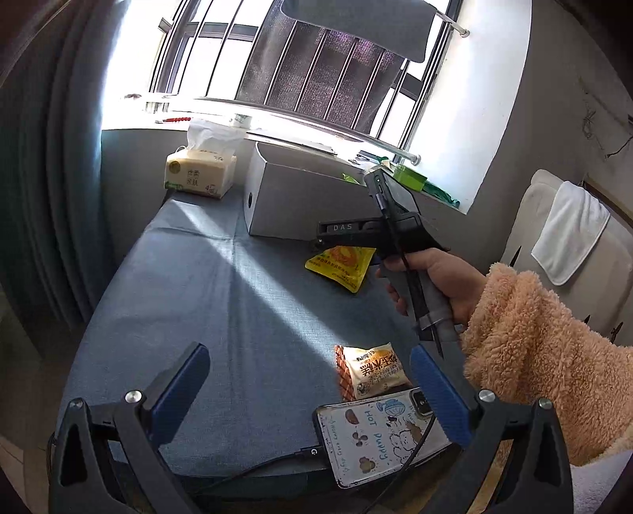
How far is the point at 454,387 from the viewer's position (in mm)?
71

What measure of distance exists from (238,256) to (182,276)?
87mm

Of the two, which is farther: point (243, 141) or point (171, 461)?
point (243, 141)

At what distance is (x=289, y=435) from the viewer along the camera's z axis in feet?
0.523

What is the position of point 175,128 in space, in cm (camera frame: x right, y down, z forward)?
(-32.7, -34.8, 43.8)

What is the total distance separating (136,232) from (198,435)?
627 millimetres

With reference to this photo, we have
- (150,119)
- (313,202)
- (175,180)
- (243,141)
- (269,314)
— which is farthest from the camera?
(150,119)

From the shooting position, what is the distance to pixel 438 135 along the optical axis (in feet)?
2.862

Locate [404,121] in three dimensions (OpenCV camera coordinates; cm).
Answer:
(45.2, -74.5, 95.8)

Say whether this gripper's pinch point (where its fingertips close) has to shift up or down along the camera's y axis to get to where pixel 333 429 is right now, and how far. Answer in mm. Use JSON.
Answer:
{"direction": "down", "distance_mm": 88}

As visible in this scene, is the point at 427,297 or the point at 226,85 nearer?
the point at 427,297

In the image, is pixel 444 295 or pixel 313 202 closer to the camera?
pixel 444 295

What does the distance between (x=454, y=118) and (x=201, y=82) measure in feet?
3.493

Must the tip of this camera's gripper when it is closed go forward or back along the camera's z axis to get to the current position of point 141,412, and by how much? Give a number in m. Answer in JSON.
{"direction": "back", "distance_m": 0.076}

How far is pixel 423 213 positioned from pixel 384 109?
0.561 m

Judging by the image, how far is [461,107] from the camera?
0.712 m

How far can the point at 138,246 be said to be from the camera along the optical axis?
26.8 centimetres

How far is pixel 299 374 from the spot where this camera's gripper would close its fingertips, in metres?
0.099

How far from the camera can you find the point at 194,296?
241 millimetres

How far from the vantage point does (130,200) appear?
1.603ft

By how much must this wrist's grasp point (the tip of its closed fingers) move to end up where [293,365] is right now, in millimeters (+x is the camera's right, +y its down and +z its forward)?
(-17, 51, 85)

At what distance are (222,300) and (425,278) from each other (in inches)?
8.45

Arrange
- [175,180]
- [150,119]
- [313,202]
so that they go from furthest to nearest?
1. [150,119]
2. [175,180]
3. [313,202]

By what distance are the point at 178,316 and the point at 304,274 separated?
179mm

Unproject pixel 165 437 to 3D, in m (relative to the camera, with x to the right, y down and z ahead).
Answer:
(-0.050, 0.056, 0.058)

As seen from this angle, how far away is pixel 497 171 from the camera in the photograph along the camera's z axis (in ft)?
2.081

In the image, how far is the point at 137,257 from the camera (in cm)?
25.1
